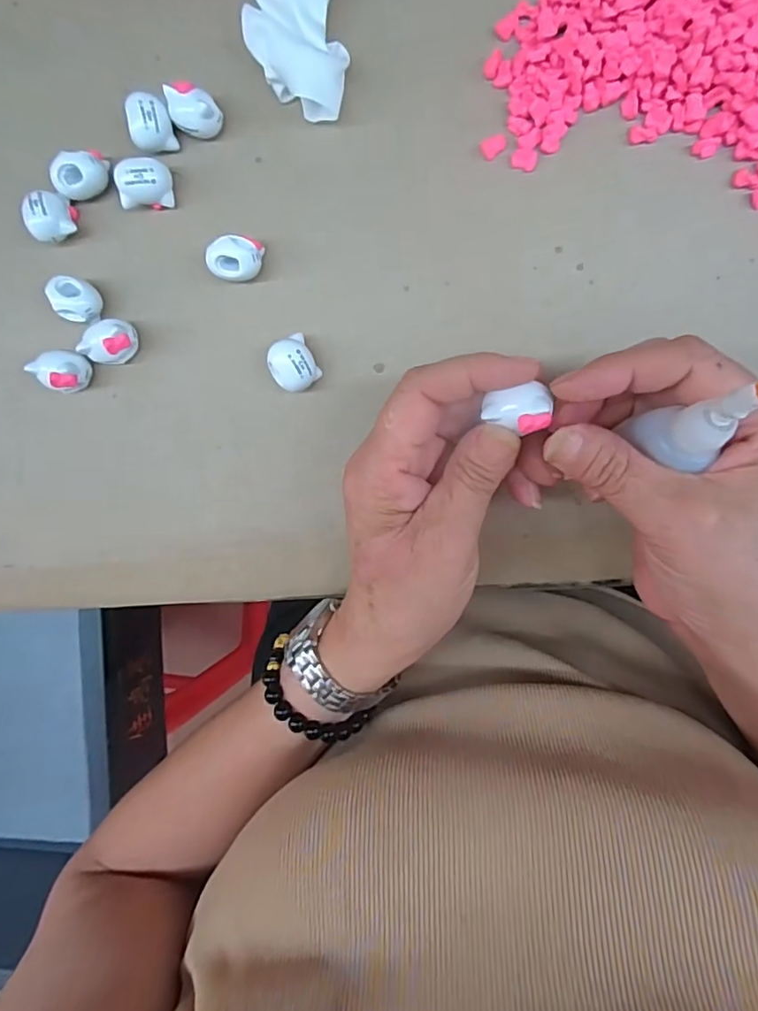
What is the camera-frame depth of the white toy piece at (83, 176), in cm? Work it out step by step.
Opposite edges: (49, 176), (109, 176)
Actual size across the view ≈ 3.0 cm
Apparent size = 109 - 49 = 60 px
Focal length ≈ 540 px
Distance from the camera = focal length · actual size / apparent size = 540 · 3.0 / 60 = 27.0 cm
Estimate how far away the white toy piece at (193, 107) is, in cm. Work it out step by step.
Opposite edges: (168, 111), (222, 111)
Actual size across the view ≈ 2.7 cm
Apparent size = 222 - 168 = 54 px
Distance from the camera = focal length · actual size / apparent size = 540 · 2.7 / 54 = 27.0 cm
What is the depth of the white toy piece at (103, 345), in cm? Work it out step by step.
Opposite edges: (76, 347), (139, 346)
Actual size across the view ≈ 3.2 cm
Apparent size = √((139 - 76)² + (347 - 346)²) = 63 px
Distance from the camera = focal length · actual size / apparent size = 540 · 3.2 / 63 = 27.4 cm
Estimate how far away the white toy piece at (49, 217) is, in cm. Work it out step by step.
Opposite edges: (21, 216), (79, 216)
Actual size across the view ≈ 2.9 cm
Apparent size = 79 - 21 = 58 px
Distance from the camera = focal length · actual size / apparent size = 540 · 2.9 / 58 = 27.0 cm
